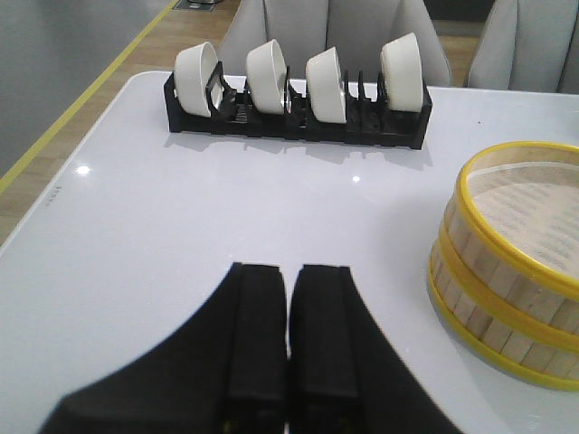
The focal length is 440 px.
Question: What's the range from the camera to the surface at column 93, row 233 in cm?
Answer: Around 53.6 centimetres.

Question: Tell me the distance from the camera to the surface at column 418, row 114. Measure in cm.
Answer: Around 69.0 centimetres.

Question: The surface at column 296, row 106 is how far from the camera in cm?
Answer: Around 74.0 centimetres.

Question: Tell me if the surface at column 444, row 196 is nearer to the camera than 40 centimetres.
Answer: No.

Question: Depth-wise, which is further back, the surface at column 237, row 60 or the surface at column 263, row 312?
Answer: The surface at column 237, row 60.

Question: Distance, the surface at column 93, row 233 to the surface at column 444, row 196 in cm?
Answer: Around 45.9 centimetres.

